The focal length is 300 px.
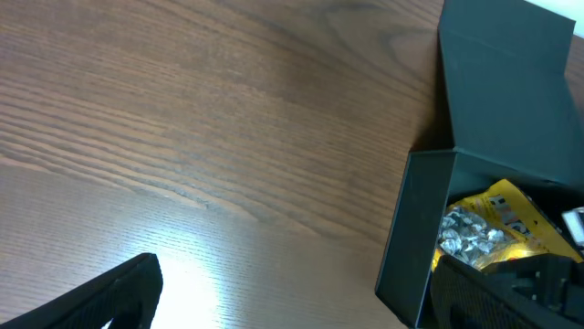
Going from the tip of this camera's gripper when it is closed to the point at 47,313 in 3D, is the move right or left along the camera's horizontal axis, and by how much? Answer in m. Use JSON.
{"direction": "left", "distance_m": 0.048}

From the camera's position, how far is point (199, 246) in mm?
329

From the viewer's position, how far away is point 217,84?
330mm

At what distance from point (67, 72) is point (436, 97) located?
42.3cm

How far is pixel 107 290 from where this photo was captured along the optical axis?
0.229 feet

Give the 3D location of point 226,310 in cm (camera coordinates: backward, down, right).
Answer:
(-33.5, 16.5, -7.7)

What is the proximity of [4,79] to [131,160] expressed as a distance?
0.143m

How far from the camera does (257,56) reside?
1.105ft

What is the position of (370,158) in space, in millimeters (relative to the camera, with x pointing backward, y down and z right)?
(-363, -8, 94)

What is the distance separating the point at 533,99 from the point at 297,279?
0.368 m

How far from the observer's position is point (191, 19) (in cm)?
32.4

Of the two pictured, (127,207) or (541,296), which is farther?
(127,207)

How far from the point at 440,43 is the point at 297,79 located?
0.188 meters

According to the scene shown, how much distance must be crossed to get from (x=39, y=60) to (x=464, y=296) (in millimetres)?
401

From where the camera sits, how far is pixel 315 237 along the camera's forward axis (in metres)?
0.352

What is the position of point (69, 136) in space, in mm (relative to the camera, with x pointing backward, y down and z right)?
(-304, -29, -233)

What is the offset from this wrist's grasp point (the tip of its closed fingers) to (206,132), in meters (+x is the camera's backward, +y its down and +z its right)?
(-0.233, -0.070, -0.096)

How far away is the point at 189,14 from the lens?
323mm

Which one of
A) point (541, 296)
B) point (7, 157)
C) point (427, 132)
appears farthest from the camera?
point (427, 132)

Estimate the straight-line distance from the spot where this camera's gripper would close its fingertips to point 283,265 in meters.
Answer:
0.264

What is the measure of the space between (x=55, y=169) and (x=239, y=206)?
0.193 m

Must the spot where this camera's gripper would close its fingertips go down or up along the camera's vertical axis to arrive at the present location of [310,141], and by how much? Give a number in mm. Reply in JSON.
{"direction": "up", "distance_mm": 62}

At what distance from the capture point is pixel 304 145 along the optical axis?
0.348 m

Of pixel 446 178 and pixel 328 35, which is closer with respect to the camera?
pixel 446 178

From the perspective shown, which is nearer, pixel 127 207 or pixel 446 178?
pixel 446 178

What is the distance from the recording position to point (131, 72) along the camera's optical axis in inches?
12.36

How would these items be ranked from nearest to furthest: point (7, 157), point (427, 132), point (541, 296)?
point (541, 296)
point (7, 157)
point (427, 132)
